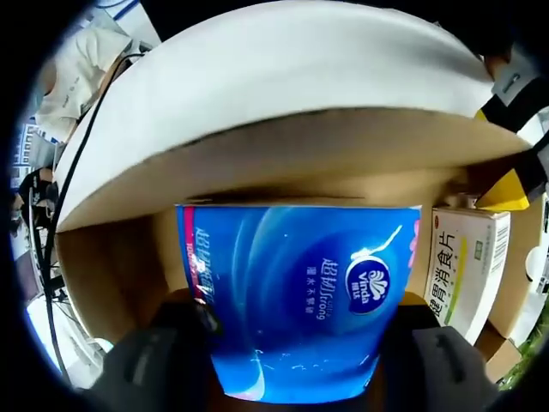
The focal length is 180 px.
Operator: Depth reading at the point at (346,318)?
Robot: around 5.6 centimeters
Operator: How far off is the point at (435,267) from whoever took this picture?
Robot: around 9.7 centimeters
Operator: What's the distance from my viewpoint to the point at (158,215)?
Robot: around 11.7 centimeters
Operator: I'd like the distance from the camera to the point at (324,181).
Robot: around 11.0 centimeters
Operator: How far into the scene is the point at (355,178), counting from the camera?
Robot: around 10.9 centimeters
Operator: Next: the point at (387,247) or the point at (432,188), which is closer to the camera?
Robot: the point at (387,247)
